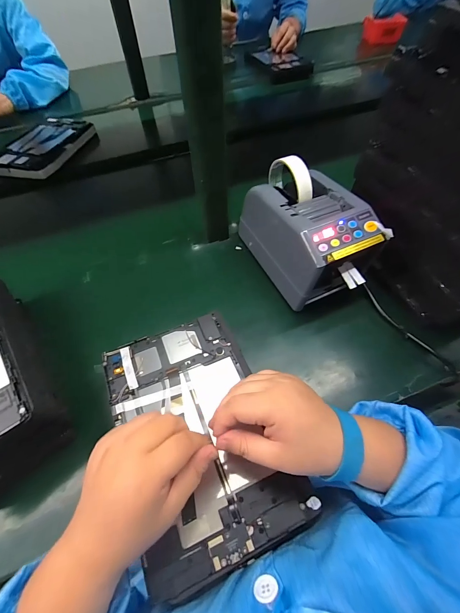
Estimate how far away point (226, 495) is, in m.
0.295
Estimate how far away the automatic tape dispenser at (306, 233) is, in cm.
40.7
